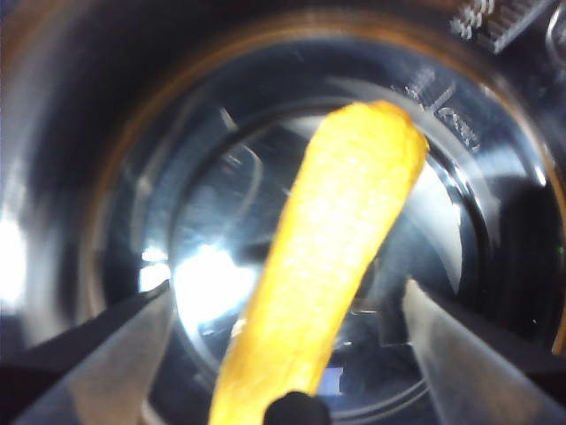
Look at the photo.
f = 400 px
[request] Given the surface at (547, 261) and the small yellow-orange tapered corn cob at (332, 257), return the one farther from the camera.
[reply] the surface at (547, 261)
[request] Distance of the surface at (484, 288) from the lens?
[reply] about 16.7 cm
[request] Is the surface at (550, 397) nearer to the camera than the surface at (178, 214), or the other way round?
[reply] the surface at (550, 397)
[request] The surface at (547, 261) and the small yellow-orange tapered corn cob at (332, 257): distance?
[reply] about 8.8 cm
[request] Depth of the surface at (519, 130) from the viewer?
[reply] about 14.0 cm
